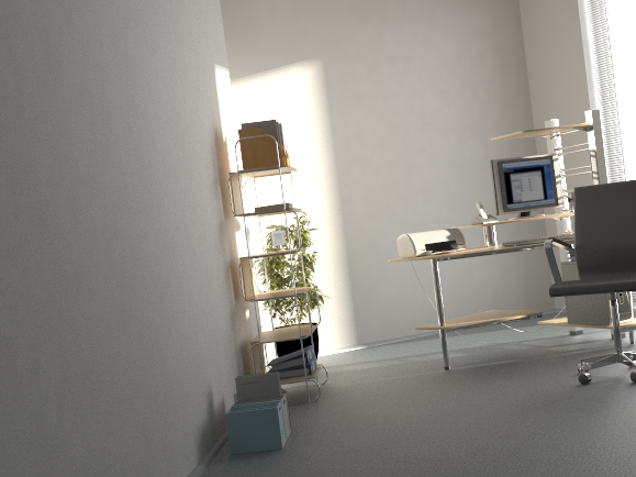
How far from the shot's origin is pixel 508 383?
17.7 feet

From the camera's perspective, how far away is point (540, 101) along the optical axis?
840cm

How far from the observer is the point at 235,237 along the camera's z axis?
6.07m

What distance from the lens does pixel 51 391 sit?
2.71 metres

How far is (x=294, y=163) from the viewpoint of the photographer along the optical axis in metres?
7.67

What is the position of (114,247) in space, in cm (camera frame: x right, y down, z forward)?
(-71, 3, 348)

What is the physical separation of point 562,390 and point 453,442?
41.8 inches

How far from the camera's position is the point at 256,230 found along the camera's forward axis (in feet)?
24.7

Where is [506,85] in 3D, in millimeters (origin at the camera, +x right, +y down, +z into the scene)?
(1652, -1340, 8447)

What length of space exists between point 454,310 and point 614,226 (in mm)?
2925

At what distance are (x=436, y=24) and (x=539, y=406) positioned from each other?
14.4 feet

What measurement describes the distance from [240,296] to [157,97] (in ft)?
6.00

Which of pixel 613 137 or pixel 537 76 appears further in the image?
pixel 537 76

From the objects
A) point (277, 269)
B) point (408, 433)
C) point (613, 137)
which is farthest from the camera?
point (613, 137)

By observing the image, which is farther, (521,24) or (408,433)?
(521,24)

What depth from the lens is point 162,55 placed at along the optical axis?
4638 mm

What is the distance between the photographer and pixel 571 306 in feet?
21.5

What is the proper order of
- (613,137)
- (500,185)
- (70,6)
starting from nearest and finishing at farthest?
(70,6)
(500,185)
(613,137)

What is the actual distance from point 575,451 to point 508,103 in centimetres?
514

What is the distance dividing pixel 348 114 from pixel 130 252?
14.5 ft

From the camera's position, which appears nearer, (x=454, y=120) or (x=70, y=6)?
(x=70, y=6)

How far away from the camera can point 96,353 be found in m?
3.13

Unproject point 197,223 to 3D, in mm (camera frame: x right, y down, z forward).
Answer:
(-606, -74, 4959)
